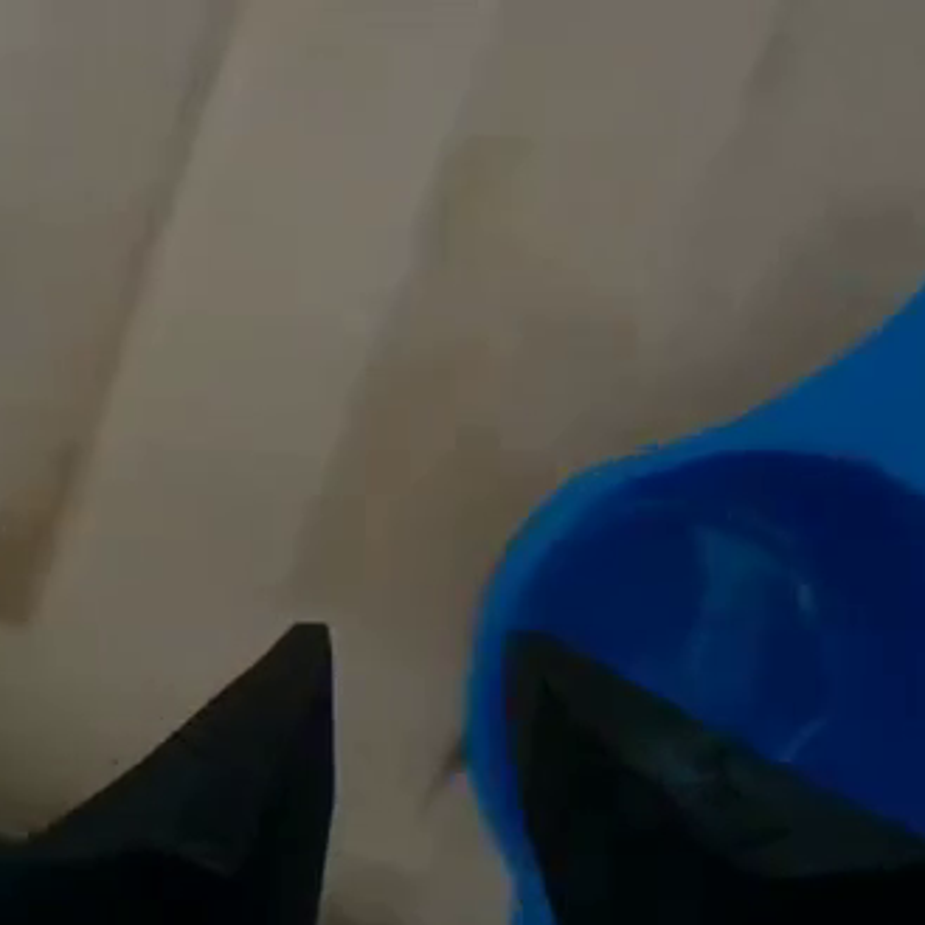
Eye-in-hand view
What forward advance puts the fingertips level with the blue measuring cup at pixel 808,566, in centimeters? 4.4
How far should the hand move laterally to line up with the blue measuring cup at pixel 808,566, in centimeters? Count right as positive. 6.7
